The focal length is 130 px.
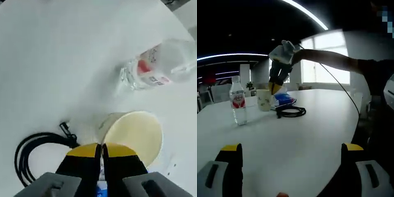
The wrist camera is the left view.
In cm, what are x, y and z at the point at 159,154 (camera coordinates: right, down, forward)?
(15.5, 14.9, 27.9)

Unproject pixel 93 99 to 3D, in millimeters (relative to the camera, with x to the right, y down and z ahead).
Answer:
(-8, 1, 226)

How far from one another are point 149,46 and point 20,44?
285 mm

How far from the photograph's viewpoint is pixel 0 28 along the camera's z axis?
0.163 meters

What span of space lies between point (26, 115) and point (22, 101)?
23 millimetres

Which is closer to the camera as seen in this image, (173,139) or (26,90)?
(26,90)

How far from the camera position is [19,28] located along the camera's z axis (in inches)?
7.01

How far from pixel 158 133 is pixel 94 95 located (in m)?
0.132

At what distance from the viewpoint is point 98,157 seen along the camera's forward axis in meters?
0.093

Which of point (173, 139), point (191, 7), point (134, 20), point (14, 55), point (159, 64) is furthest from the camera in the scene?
point (191, 7)

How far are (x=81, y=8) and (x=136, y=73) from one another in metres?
0.187

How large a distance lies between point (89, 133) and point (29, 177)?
5.64 inches

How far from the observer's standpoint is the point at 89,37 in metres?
0.227

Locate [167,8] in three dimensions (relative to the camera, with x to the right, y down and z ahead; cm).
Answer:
(26.0, -32.8, 33.7)

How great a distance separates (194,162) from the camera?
353 millimetres

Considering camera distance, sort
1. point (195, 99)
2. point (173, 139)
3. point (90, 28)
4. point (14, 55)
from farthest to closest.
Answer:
point (195, 99) → point (173, 139) → point (90, 28) → point (14, 55)

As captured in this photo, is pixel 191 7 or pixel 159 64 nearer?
pixel 159 64

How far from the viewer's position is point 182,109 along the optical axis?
0.318 meters

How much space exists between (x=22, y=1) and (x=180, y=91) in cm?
46.5

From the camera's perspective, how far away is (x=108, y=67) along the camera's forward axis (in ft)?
0.781

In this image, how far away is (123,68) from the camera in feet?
0.794

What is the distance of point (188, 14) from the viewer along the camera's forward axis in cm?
112.0
